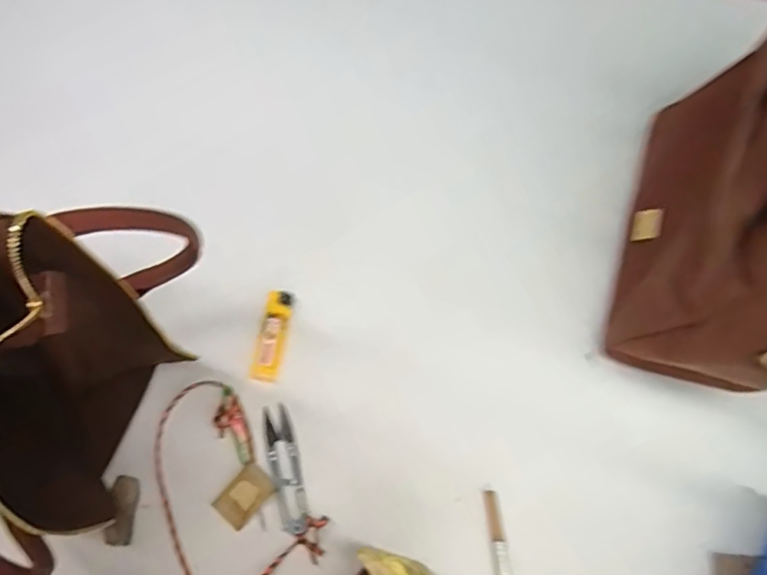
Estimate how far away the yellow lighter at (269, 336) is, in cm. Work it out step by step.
Endpoints: (283, 290), (262, 382)
Physical span: about 7.9 cm
Apparent span = sqrt((283 - 262)^2 + (382 - 290)^2) = 94 px
Focal length: about 600 px
Distance = focal length * physical span / apparent span = 600 * 7.9 / 94 = 50.4 cm
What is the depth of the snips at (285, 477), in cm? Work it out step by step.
Endpoints: (278, 404), (300, 534)
Physical span: about 10.3 cm
Apparent span = sqrt((300 - 278)^2 + (534 - 404)^2) = 132 px
Distance = focal length * physical span / apparent span = 600 * 10.3 / 132 = 46.8 cm
